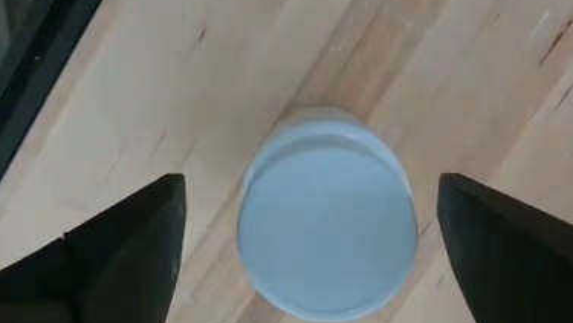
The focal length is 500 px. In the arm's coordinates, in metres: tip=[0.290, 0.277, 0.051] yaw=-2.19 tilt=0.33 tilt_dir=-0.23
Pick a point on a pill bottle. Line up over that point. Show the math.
Pill bottle: pixel (326, 234)
Spot straight below the gripper: (324, 201)
Offset right in the picture ~ 0.002 m
Offset up in the picture ~ -0.004 m
Picture right, in the arm's axes = (cos(yaw), sin(yaw)) = (cos(-2.19), sin(-2.19)) = (-0.580, -0.814)
Picture up, in the arm's axes = (-sin(yaw), cos(yaw)) = (0.814, -0.580)
Move = offset right * picture right + offset up * picture up = 0.002 * (-0.580, -0.814) + (-0.004) * (0.814, -0.580) = (-0.004, 0.001) m
Goal = tip + move = (0.290, 0.277) + (-0.004, 0.001) = (0.286, 0.278) m
Distance to move = sqrt((-0.004)**2 + 0.001**2) = 0.004 m
Lined up already (within 0.02 m)? 0.004 < 0.02, so yes
